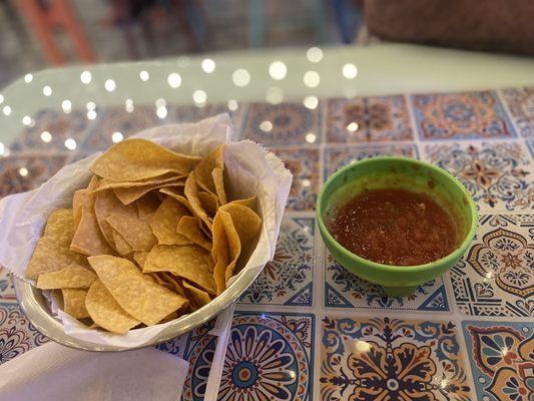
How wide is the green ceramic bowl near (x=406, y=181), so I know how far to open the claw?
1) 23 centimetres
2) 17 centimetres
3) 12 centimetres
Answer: 3) 12 centimetres
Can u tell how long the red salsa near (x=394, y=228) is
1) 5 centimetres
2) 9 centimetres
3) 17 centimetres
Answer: 2) 9 centimetres
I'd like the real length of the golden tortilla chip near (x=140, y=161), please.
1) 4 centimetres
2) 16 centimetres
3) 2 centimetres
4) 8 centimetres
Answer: 4) 8 centimetres
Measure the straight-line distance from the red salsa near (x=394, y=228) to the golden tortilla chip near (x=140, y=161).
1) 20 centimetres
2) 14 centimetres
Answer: 1) 20 centimetres
